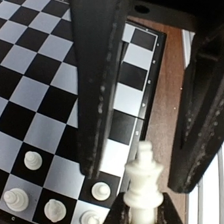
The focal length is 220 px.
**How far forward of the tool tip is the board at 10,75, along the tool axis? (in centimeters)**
12.5 cm

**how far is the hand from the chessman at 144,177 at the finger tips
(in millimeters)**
36 mm

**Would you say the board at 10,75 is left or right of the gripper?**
Left

